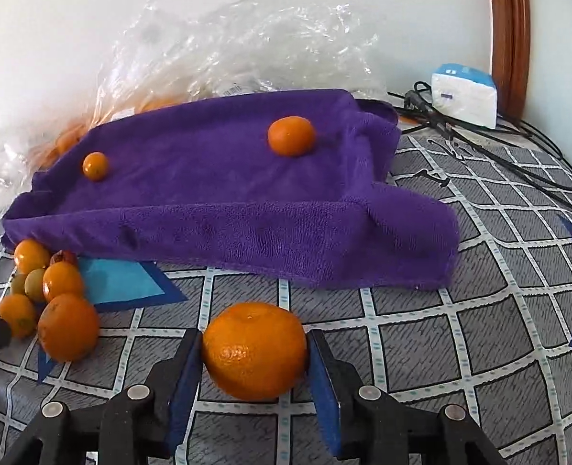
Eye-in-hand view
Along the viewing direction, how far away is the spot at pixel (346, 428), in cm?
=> 6.1
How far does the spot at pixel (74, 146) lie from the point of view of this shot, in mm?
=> 291
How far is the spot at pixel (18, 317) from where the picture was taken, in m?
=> 0.129
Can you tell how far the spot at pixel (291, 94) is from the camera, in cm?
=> 29.1
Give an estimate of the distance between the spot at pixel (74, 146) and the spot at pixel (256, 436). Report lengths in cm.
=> 37.4
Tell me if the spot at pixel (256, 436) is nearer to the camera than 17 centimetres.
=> yes
